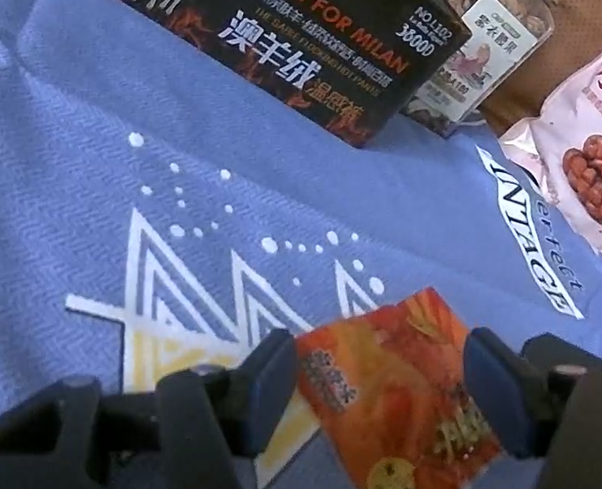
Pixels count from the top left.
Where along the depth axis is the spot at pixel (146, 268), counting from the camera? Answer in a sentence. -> It's 15.6 centimetres away.
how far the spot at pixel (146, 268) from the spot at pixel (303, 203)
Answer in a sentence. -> They're about 8.4 centimetres apart.
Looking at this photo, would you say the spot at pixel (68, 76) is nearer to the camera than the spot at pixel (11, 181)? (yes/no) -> No
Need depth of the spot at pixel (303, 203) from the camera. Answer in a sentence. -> It's about 22.4 centimetres away.
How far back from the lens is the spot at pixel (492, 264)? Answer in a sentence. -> It's about 32.5 centimetres away.
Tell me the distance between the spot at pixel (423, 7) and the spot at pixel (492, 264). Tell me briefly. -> About 15.3 centimetres, straight-line.
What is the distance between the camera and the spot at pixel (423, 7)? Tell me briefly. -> 24.9 centimetres, roughly.
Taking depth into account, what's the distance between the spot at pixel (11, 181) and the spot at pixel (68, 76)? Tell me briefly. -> Around 5.4 centimetres.
